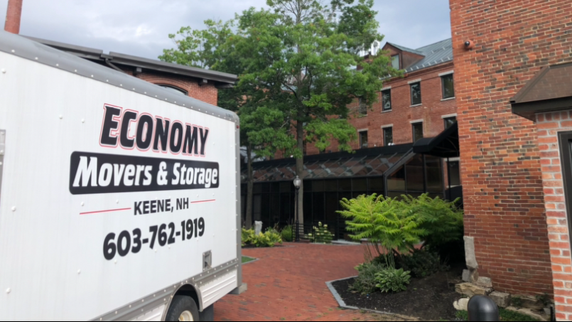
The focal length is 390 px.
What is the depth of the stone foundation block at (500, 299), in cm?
664.8
